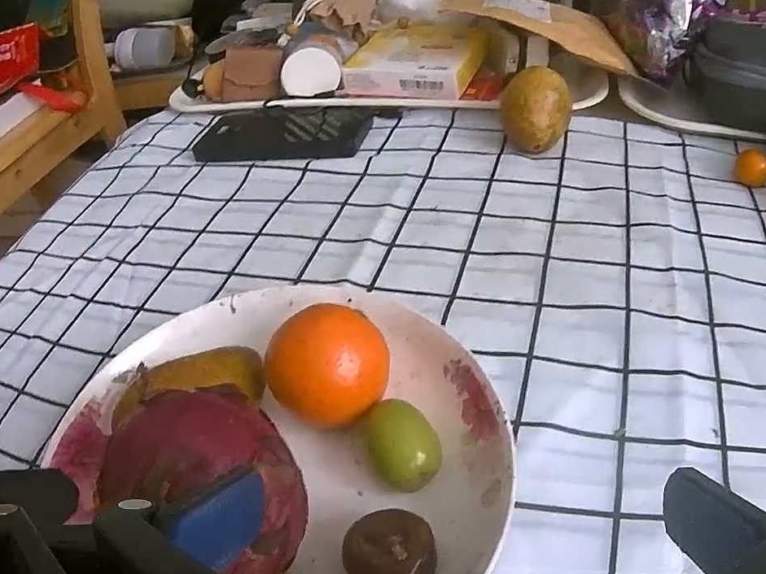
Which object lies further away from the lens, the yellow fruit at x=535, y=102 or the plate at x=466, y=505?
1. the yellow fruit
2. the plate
1
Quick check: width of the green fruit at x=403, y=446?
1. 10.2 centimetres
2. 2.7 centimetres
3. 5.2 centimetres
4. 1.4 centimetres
2
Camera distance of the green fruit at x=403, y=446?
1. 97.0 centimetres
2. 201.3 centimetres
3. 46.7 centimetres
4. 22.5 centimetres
4
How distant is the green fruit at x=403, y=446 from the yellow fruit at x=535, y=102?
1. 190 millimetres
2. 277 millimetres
2
